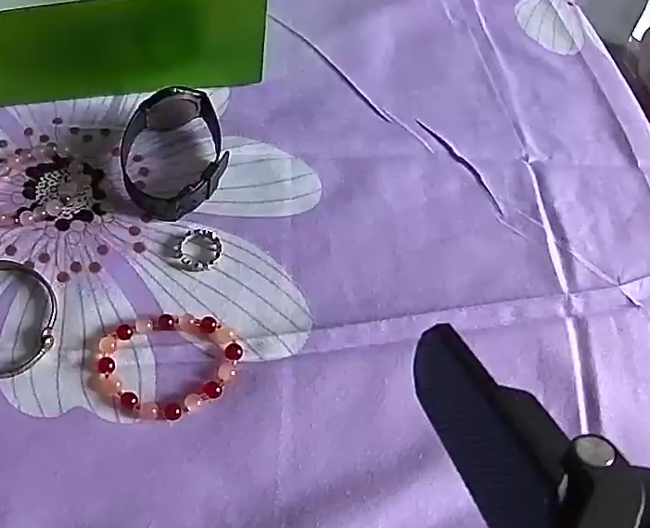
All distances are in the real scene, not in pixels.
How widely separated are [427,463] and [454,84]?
0.24 m

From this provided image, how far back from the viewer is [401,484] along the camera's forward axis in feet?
0.78

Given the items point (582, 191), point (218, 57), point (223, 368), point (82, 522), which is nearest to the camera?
point (82, 522)

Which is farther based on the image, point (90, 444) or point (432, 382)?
point (90, 444)

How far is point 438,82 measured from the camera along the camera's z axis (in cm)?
36.3

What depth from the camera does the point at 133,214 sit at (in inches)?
11.04

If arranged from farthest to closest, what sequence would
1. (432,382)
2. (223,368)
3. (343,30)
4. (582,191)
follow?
(343,30) > (582,191) > (223,368) > (432,382)

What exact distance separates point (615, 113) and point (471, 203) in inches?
6.51

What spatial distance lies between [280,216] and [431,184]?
90 millimetres

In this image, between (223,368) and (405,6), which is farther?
(405,6)

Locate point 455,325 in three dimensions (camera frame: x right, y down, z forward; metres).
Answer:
(0.066, 0.031, 0.280)

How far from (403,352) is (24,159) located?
0.742 feet

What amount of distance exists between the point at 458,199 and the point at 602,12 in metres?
1.36

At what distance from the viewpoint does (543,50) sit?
40.0 centimetres

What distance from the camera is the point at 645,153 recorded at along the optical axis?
36.3 cm

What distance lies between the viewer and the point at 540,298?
0.29 meters

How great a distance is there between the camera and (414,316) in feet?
0.92

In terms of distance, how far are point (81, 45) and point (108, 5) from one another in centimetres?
3.3

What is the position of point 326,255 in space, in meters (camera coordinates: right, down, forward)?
(0.001, -0.004, 0.288)

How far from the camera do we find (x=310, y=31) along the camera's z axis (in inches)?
14.53

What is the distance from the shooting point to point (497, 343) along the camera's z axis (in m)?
0.28

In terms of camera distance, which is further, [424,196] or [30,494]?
[424,196]

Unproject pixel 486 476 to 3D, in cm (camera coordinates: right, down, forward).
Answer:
(2.8, 3.5, 8.8)
